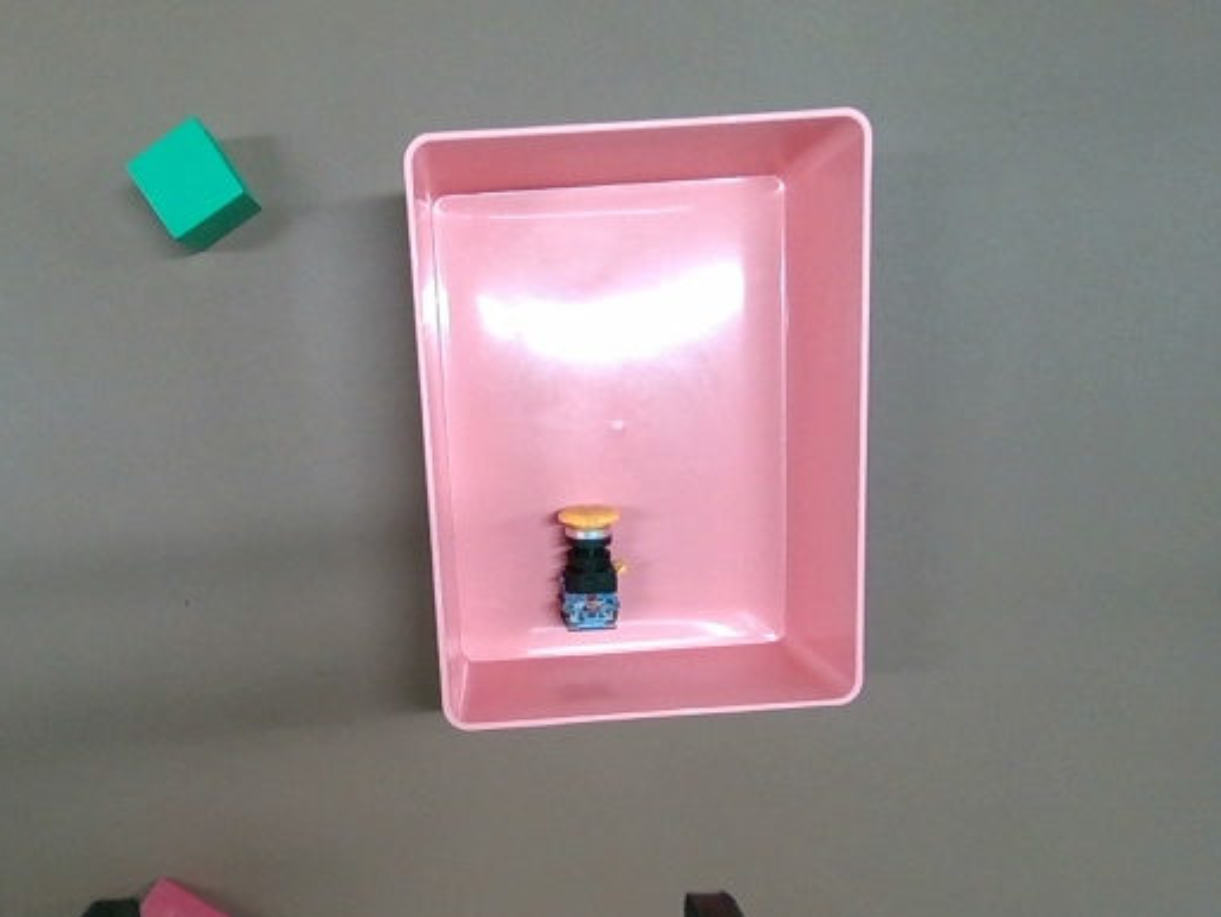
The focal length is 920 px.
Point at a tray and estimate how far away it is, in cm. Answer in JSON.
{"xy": [827, 428], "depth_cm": 53.6}
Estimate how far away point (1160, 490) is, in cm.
60.0
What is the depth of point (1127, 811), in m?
0.646
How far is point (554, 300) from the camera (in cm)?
57.1
